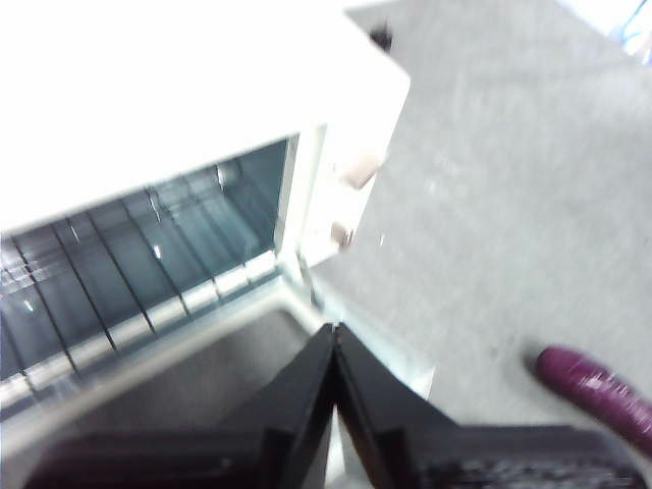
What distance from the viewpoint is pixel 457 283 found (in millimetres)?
463

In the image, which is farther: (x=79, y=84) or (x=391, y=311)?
(x=391, y=311)

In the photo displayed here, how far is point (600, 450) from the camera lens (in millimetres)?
53

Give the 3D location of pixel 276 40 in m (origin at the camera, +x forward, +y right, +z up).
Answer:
(0.282, -0.035, 0.125)

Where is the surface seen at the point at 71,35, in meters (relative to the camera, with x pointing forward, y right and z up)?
(0.252, -0.142, 0.114)

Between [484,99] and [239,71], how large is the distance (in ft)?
1.571

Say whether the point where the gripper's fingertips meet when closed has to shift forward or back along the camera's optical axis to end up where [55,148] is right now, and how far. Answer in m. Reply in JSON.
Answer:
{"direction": "forward", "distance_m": 0.084}

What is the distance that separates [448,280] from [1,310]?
1.237 ft

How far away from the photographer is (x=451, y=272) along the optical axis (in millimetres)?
470

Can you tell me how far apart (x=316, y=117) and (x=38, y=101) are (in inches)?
5.32

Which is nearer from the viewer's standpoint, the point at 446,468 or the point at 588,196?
the point at 446,468

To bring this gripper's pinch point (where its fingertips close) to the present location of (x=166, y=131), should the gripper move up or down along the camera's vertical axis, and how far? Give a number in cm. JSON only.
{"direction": "up", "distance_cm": 8.5}

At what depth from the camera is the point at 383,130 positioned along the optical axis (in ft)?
0.998

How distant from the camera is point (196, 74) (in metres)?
0.252

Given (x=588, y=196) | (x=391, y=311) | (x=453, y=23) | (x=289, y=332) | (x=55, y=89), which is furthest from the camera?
(x=453, y=23)

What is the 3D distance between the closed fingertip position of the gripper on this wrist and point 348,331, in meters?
0.007

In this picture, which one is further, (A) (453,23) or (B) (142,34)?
(A) (453,23)

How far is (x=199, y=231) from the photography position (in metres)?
0.403

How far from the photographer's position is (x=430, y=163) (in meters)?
0.556

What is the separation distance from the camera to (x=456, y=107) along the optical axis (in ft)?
2.055

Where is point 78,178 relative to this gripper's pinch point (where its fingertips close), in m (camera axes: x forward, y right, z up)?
(0.077, -0.111, 0.058)

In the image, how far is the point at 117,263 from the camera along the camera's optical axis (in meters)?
0.370

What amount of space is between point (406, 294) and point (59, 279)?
0.966ft

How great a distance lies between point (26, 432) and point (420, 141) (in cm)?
48.5

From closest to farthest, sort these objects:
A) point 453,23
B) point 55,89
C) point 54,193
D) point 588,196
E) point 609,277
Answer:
1. point 54,193
2. point 55,89
3. point 609,277
4. point 588,196
5. point 453,23

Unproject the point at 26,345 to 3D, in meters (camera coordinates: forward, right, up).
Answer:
(0.321, -0.212, -0.069)

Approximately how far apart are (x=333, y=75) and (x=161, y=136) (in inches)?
4.19
